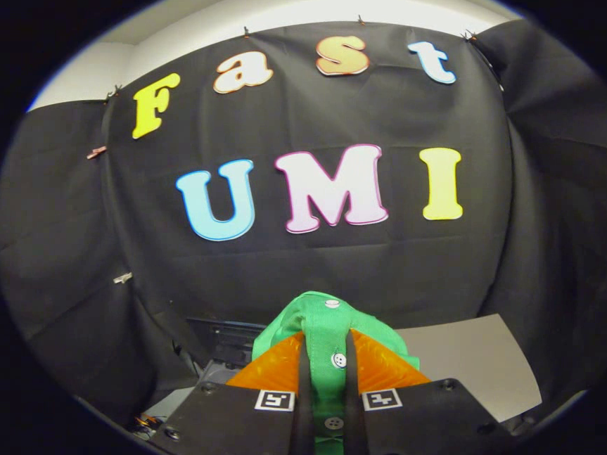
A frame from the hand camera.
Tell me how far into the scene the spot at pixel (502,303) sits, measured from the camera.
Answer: 69 cm
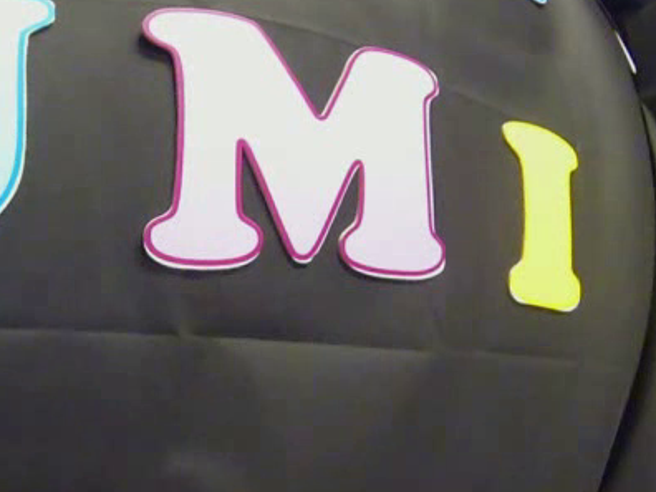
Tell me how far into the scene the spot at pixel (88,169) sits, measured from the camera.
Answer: 45 cm
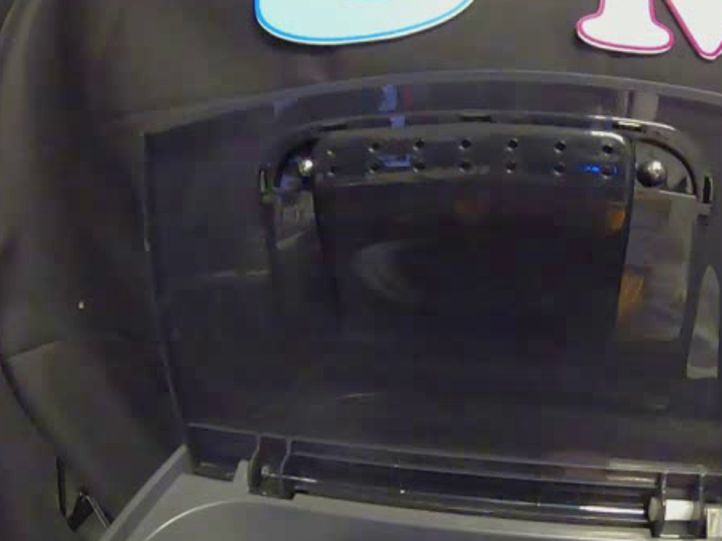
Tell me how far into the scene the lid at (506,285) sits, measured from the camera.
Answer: 22 cm
